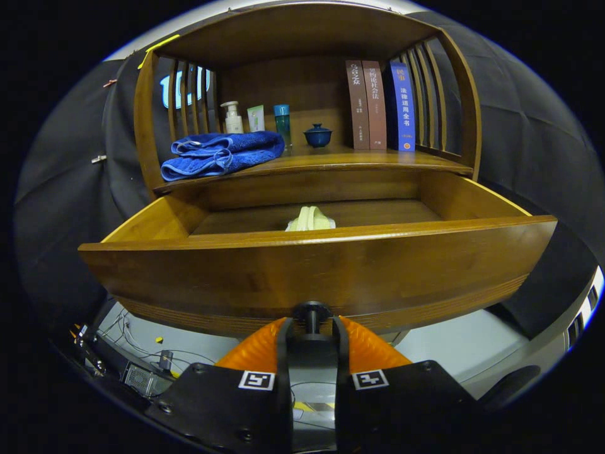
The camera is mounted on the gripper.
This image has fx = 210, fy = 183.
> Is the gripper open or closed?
The gripper is nearly closed, with its jaws around the drawer's knob.
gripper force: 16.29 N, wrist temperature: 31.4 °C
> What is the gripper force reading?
16.29 N
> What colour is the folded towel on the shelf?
The folded towel is blue.
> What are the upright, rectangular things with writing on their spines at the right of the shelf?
Books
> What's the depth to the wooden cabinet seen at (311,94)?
18.4 inches
